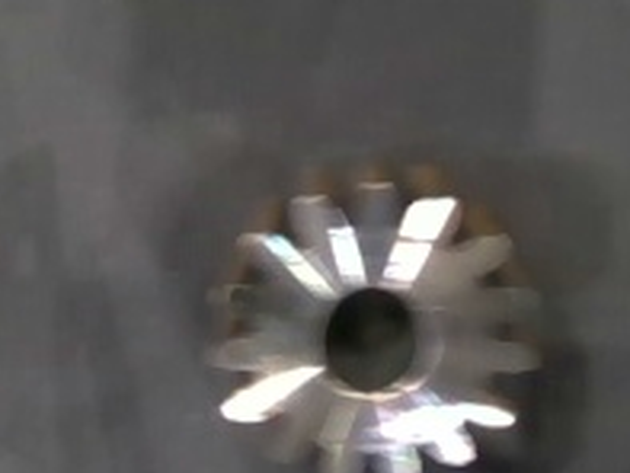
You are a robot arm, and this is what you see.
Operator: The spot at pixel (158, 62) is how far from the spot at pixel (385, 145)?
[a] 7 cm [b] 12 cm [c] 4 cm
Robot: [c]
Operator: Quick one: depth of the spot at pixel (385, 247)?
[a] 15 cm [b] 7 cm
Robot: [a]
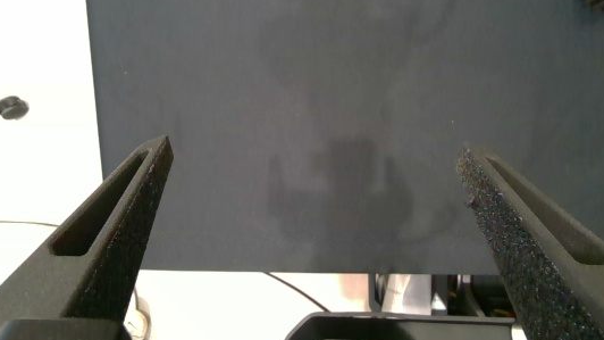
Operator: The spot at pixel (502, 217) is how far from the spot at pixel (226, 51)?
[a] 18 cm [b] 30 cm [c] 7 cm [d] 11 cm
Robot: [b]
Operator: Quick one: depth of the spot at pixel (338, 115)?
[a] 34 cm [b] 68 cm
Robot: [a]
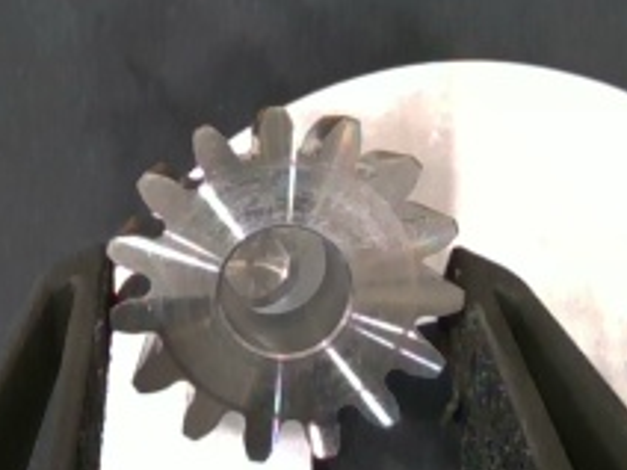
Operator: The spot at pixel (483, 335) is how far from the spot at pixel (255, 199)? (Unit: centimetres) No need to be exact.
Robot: 3 cm
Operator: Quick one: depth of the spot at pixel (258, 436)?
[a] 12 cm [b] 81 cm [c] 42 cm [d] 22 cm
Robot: [a]
